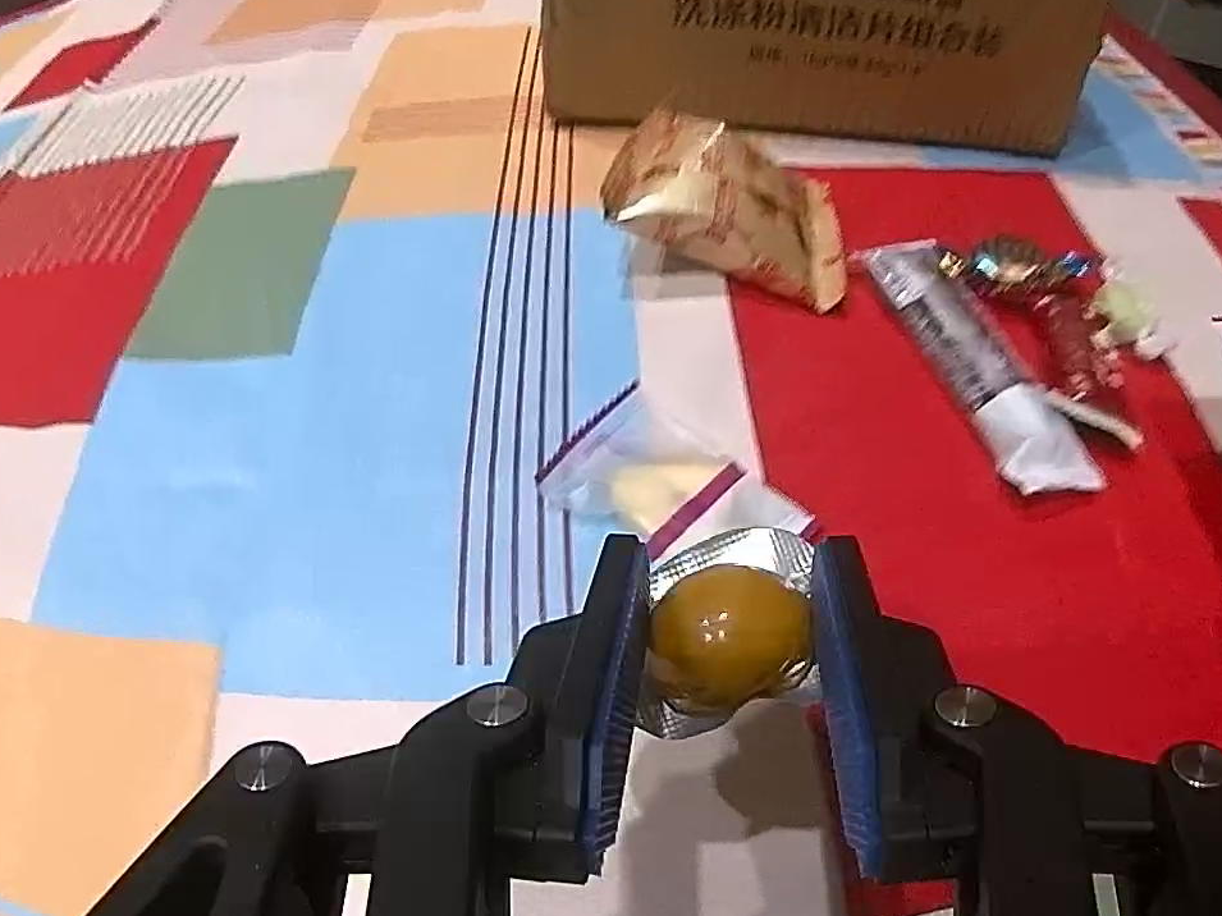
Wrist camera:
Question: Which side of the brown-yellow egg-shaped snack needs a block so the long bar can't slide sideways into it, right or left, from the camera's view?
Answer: right

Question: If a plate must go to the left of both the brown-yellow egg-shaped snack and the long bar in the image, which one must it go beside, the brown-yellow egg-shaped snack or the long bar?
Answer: the brown-yellow egg-shaped snack

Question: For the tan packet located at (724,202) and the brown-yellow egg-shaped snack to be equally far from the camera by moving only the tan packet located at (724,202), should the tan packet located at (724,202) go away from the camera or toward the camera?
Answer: toward the camera

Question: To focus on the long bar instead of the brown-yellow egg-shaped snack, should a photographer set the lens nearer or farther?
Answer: farther

